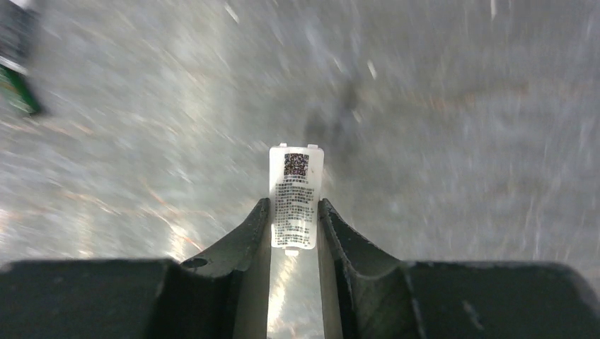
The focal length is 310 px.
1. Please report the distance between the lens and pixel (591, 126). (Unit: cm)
15.6
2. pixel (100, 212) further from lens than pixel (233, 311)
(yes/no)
Yes.
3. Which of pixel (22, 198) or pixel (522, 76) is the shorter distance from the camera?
pixel (522, 76)
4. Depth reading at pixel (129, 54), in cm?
15.3
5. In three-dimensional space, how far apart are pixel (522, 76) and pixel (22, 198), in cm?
29.9
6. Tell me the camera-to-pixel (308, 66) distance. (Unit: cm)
15.1
